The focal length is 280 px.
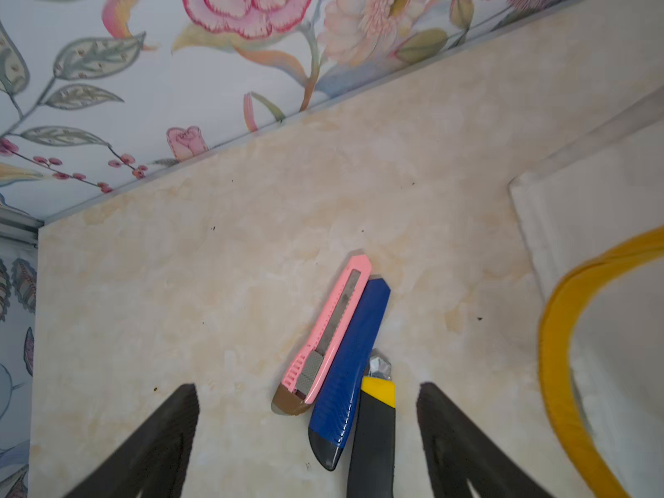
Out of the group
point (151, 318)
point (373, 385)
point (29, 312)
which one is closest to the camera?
point (373, 385)

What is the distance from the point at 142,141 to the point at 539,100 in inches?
17.61

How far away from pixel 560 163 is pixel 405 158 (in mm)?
143

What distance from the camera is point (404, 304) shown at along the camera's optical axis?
27.5 centimetres

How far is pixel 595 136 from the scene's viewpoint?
28.9cm

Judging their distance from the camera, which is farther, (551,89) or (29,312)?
(29,312)

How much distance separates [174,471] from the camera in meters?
0.079

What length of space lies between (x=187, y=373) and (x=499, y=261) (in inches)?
12.83

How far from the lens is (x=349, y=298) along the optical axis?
0.275 metres

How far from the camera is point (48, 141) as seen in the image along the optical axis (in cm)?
27.7

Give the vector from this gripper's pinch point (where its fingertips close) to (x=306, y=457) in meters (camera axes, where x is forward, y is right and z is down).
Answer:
(0.159, -0.016, 0.128)

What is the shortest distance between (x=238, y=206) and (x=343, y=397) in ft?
0.721

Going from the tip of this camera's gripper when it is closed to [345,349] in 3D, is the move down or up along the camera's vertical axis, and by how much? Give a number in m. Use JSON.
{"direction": "down", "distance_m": 0.038}

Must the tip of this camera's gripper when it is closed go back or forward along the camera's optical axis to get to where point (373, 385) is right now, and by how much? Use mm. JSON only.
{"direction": "forward", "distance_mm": 157}

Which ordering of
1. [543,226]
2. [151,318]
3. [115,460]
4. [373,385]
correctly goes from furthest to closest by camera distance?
[151,318]
[543,226]
[373,385]
[115,460]

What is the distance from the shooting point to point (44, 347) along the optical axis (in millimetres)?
312

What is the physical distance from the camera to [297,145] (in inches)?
13.03

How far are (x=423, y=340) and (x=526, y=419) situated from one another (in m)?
0.091

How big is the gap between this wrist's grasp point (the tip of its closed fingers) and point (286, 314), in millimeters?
195

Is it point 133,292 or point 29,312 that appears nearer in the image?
point 133,292

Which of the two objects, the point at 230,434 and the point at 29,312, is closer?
the point at 230,434

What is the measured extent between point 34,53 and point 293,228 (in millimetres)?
260

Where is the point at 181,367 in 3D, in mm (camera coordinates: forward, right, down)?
(286, -161, 118)

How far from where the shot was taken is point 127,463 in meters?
0.061

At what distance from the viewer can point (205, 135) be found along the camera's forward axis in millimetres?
347

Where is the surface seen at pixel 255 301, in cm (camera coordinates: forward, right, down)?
(29.3, -8.2, 5.2)

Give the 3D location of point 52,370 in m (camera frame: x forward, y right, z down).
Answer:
(0.303, -0.328, 0.133)
